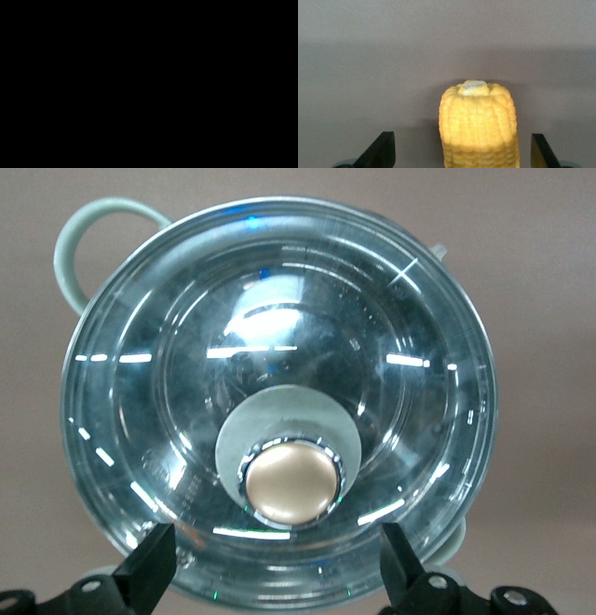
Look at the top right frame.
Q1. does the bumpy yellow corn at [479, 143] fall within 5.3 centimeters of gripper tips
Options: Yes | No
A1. Yes

